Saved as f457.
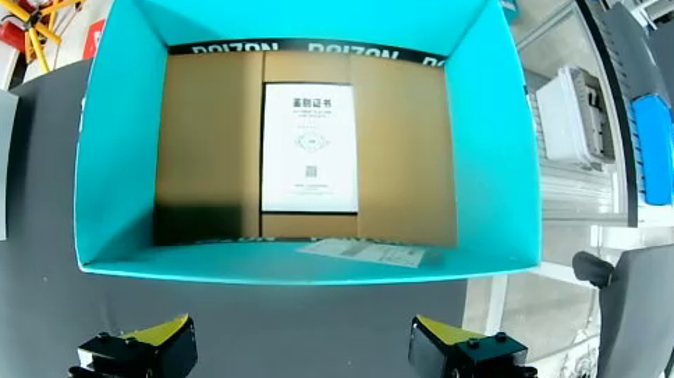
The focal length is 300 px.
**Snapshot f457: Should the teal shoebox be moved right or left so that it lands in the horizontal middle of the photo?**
right

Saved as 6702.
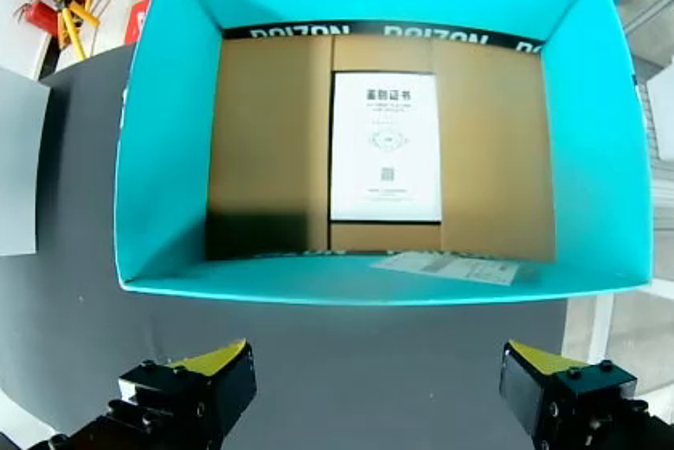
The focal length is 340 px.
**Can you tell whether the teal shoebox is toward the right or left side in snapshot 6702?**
left

